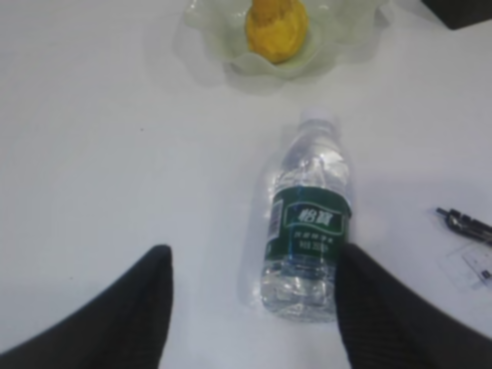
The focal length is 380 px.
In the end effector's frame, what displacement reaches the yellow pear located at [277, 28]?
27 mm to the right / 70 mm up / 314 mm forward
